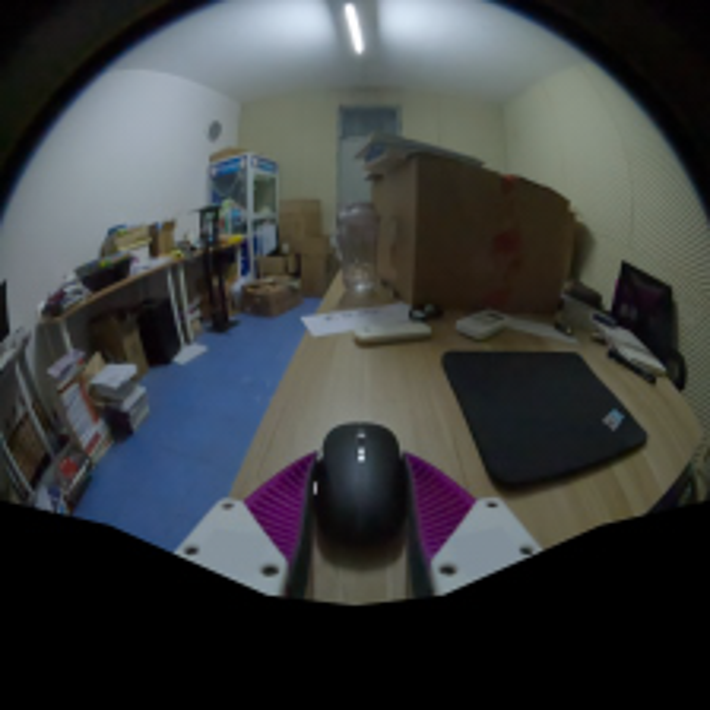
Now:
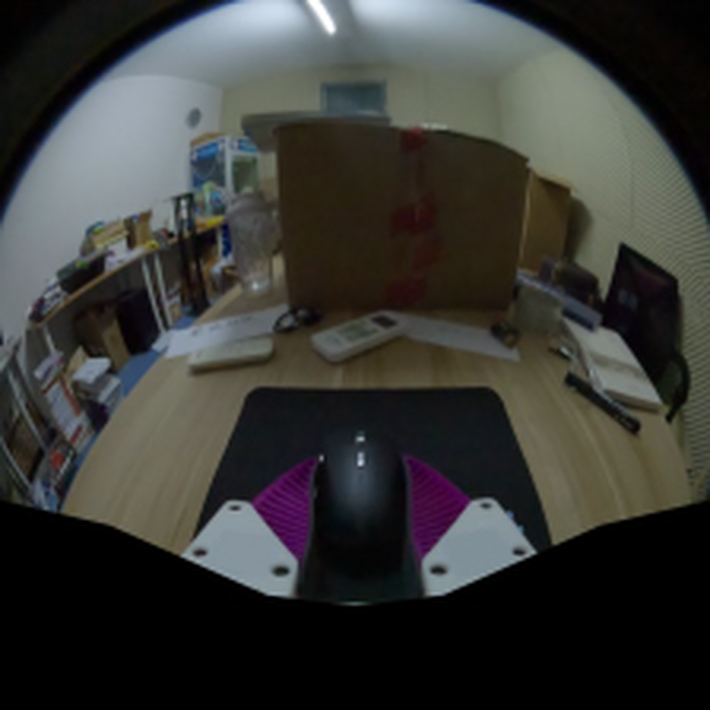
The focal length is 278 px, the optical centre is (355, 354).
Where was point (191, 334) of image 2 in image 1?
[325, 319]
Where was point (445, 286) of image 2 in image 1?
[521, 295]
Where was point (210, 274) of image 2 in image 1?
[230, 291]
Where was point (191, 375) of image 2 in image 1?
[364, 347]
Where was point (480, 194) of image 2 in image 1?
[544, 228]
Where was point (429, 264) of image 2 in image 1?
[513, 277]
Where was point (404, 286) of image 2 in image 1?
[496, 293]
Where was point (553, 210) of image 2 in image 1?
[561, 235]
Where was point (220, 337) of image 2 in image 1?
[362, 322]
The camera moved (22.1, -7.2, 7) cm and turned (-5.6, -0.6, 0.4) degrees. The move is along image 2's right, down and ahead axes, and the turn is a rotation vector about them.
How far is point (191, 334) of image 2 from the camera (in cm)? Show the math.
Same point in image 1: (325, 319)
Lens distortion: too large to triangulate
Depth by eye: about 39.7 cm
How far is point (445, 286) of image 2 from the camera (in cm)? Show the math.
Same point in image 1: (521, 295)
Lens distortion: too large to triangulate
Depth by eye: about 43.5 cm
